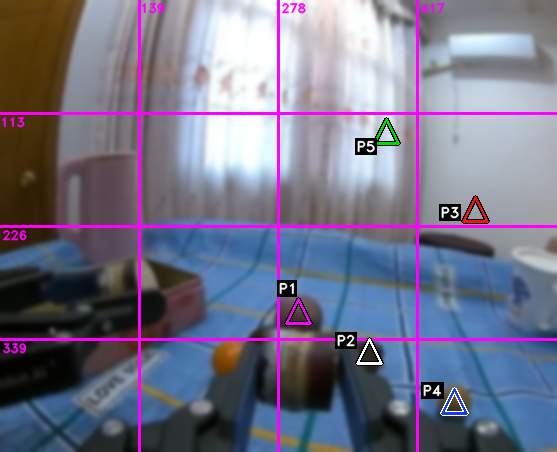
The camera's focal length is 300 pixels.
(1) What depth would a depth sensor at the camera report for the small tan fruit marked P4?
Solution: Approx. 15.4 centimeters
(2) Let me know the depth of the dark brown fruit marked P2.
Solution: Approx. 20.5 centimeters
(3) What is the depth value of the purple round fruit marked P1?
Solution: Approx. 25.6 centimeters
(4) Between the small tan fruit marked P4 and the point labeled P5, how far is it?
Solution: Approx. 219.9 centimeters
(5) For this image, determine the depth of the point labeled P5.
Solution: Approx. 206.7 centimeters
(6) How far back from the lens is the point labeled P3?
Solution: Approx. 209.3 centimeters
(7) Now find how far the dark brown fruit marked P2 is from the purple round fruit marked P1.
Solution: Approx. 7.5 centimeters
